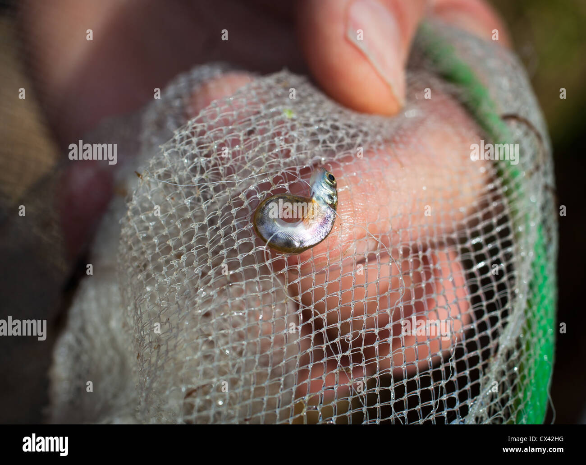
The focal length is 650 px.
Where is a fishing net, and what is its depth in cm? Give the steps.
Position in the image: (345, 297)
Edges: (68, 322), (553, 199)
Span in pixels = √((553 - 68)² + (322 - 199)²) = 500 px
Real span ≈ 9.6 cm
Depth = focal length · real span / span in pixels = 650 · 9.6 / 500 = 12.5 cm
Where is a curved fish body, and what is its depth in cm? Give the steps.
Position in the image: (300, 215)
Edges: (263, 240), (336, 190)
Span in pixels = √((336 - 263)² + (240 - 190)²) = 88 px
Real span ≈ 1.5 cm
Depth = focal length · real span / span in pixels = 650 · 1.5 / 88 = 11.1 cm
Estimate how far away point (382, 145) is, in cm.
12.8
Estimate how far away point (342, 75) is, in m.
0.139
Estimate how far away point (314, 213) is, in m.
0.107
